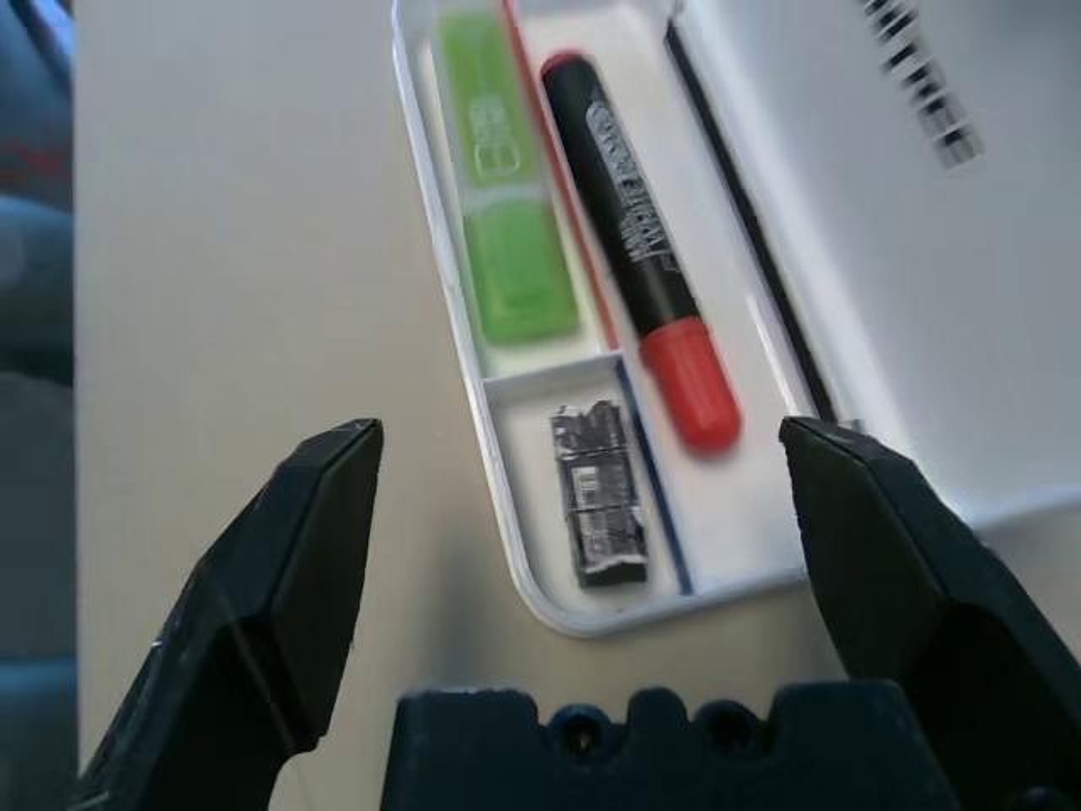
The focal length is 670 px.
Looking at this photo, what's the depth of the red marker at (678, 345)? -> 16.5 cm
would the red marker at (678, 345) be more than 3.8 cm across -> no
